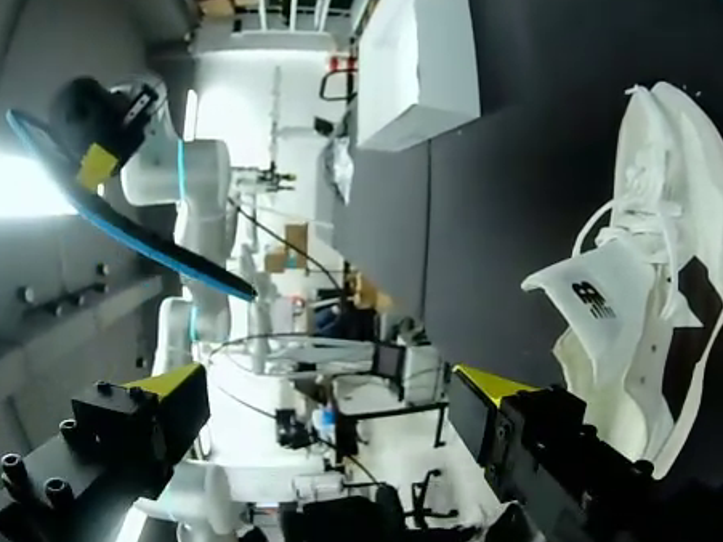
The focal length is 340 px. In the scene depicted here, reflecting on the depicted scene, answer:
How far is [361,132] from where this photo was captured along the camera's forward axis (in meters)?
0.725

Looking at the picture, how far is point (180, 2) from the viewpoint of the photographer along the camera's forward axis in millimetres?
2964

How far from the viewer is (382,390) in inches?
96.19

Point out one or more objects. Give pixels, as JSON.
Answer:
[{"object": "shoe", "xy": [658, 276]}]

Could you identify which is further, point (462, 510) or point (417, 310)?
point (462, 510)

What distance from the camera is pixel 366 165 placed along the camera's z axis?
3.672 ft

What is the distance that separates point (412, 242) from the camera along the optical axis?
2.373 feet

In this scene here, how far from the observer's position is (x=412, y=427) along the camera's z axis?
263.5 centimetres

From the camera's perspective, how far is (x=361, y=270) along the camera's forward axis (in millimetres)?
1218

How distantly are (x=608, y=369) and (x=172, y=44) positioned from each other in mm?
5769

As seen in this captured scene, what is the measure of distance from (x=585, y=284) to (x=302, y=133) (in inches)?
164.05

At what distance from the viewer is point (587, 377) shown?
0.173 m

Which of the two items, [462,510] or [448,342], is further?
[462,510]

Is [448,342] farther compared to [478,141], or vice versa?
[448,342]

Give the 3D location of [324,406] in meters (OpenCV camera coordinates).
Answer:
(-0.231, 0.905, 2.131)

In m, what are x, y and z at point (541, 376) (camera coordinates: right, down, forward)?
(0.201, 0.118, 0.328)

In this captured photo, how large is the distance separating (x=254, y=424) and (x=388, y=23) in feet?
18.023

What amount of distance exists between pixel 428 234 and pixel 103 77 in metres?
4.141
